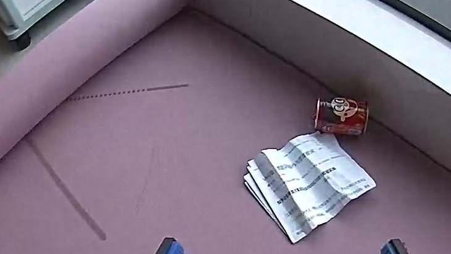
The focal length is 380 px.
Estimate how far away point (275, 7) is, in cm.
68.0
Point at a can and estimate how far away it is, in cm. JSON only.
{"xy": [342, 117], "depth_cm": 65.3}
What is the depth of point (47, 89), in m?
0.651
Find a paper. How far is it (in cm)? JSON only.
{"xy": [310, 181], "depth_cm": 64.0}
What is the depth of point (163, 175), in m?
0.658
